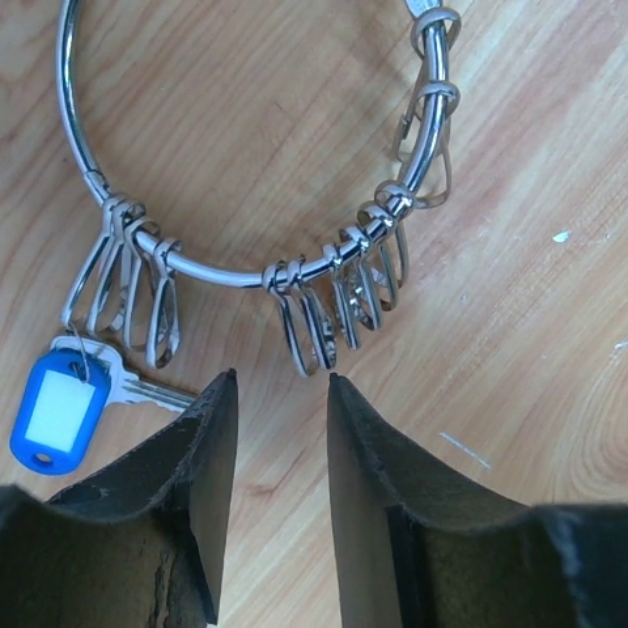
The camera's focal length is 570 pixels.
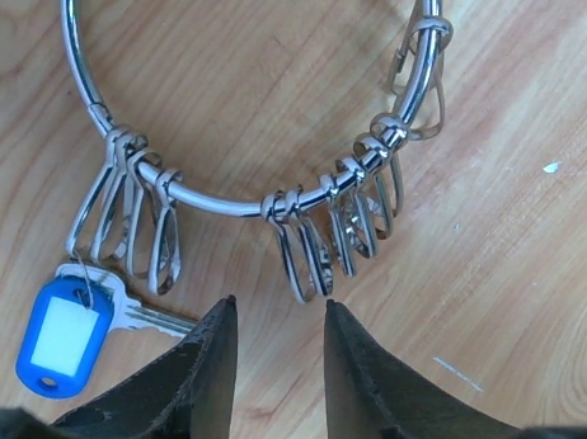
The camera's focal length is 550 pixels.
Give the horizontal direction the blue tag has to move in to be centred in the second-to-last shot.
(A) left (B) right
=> (B) right
